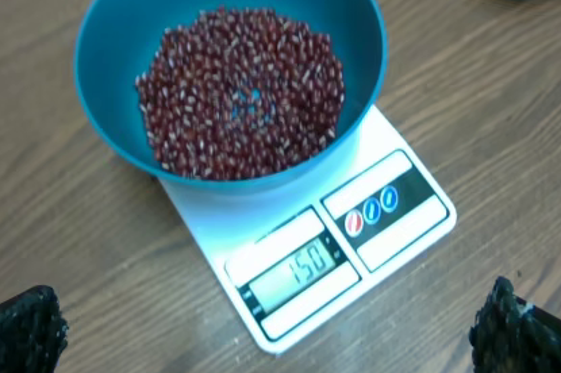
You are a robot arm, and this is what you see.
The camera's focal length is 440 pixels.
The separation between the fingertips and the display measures 181 mm.
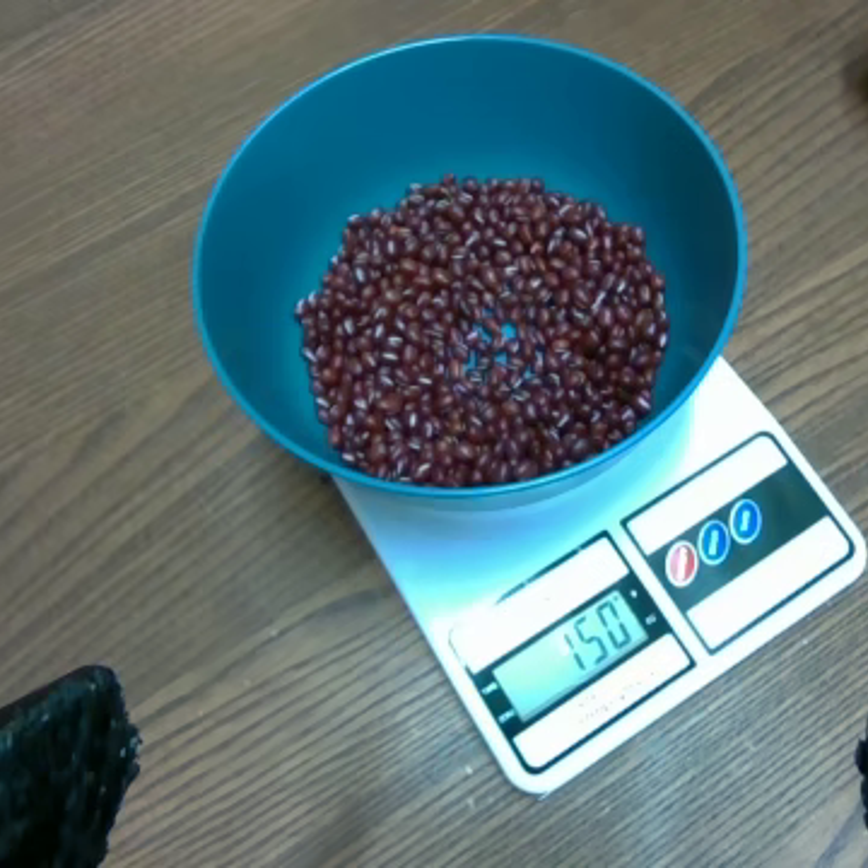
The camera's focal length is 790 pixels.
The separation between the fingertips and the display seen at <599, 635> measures 182 mm.
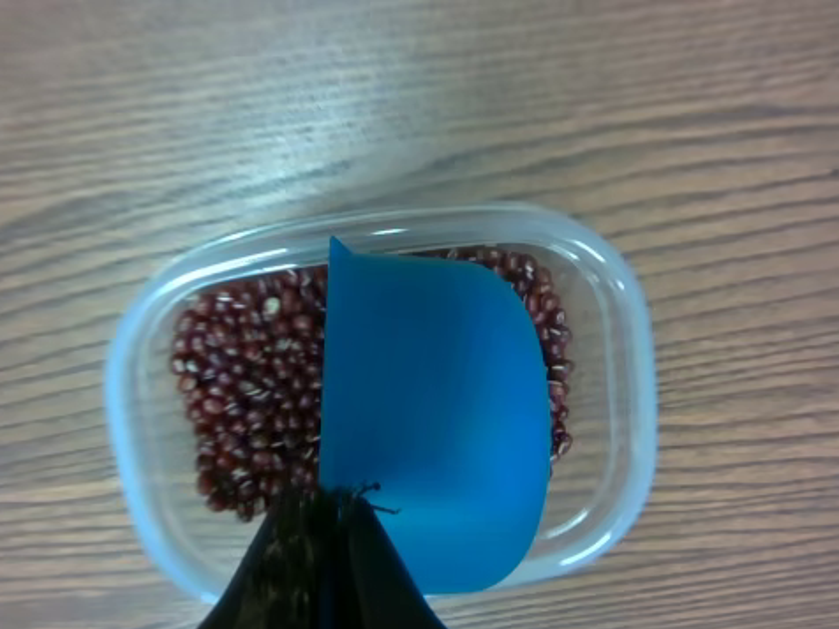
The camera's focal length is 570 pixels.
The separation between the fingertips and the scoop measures 33 mm.
